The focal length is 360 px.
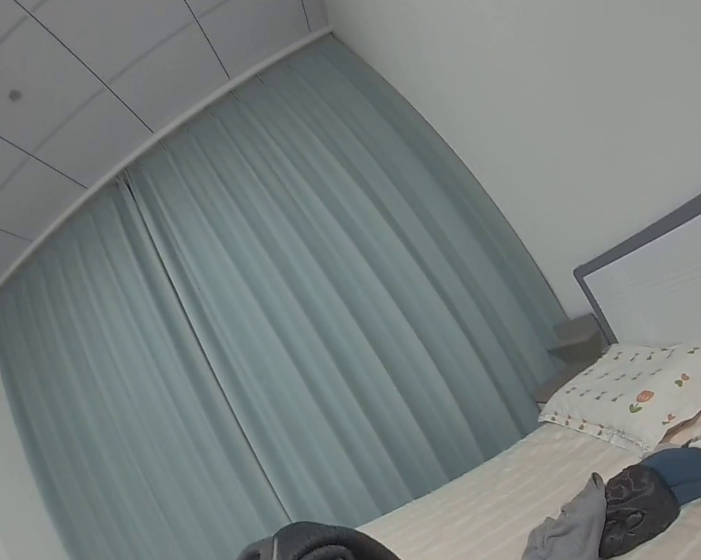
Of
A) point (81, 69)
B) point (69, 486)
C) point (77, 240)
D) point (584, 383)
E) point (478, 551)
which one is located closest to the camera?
point (478, 551)

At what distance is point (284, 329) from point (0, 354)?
230.9cm

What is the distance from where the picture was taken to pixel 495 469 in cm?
117.9

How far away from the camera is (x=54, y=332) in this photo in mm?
1911

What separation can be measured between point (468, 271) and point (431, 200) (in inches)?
16.33

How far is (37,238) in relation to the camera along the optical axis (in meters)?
2.063

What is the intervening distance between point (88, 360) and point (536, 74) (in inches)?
103.20

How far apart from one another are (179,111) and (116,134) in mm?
425

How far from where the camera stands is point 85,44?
1385mm

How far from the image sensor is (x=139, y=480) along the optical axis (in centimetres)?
163.0

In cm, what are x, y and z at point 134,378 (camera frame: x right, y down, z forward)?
(-123.2, 53.8, 178.6)

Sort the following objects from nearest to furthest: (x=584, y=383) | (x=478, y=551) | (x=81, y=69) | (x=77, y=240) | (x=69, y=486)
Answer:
1. (x=478, y=551)
2. (x=584, y=383)
3. (x=81, y=69)
4. (x=69, y=486)
5. (x=77, y=240)

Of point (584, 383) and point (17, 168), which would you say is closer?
point (584, 383)

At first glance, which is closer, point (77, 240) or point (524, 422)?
point (524, 422)

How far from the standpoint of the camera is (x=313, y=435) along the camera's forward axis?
1.657 meters

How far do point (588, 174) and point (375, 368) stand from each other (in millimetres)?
1193

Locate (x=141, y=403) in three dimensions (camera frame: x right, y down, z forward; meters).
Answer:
(-1.175, 0.674, 1.746)

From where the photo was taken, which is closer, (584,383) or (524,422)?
(584,383)

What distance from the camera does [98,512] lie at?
157.9cm

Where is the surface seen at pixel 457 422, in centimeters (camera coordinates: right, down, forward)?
(52.5, 65.4, 163.6)

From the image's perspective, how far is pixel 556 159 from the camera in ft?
4.251

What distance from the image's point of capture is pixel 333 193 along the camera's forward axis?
6.473 feet

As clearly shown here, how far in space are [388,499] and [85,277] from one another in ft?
7.417
